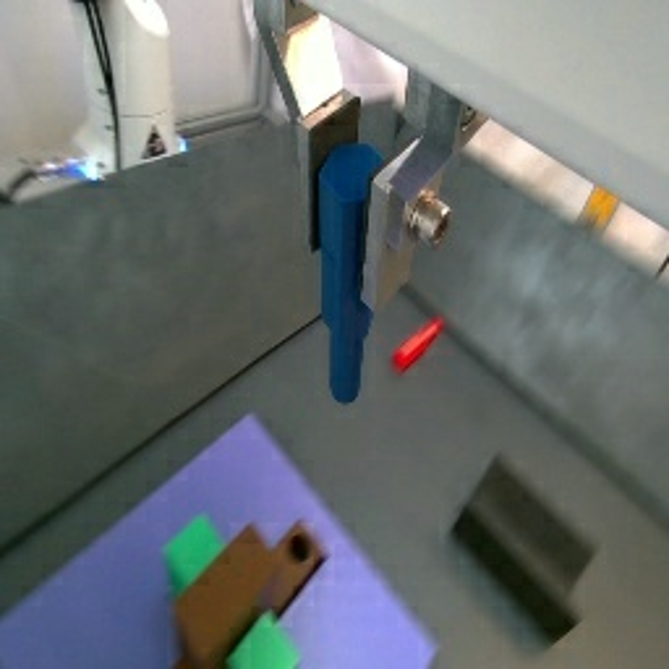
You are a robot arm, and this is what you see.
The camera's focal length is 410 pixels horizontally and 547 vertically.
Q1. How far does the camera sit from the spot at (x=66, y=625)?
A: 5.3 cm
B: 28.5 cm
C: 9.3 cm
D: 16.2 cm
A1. B

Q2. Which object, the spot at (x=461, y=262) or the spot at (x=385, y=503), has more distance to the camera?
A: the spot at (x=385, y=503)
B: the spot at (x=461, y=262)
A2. B

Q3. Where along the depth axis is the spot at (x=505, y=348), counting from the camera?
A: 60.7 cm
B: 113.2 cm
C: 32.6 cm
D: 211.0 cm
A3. A

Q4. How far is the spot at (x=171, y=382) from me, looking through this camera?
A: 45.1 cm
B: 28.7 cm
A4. A

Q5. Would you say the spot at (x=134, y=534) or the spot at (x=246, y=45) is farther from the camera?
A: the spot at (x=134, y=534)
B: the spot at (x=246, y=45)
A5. B

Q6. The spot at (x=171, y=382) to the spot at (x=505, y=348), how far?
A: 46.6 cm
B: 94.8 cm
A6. A

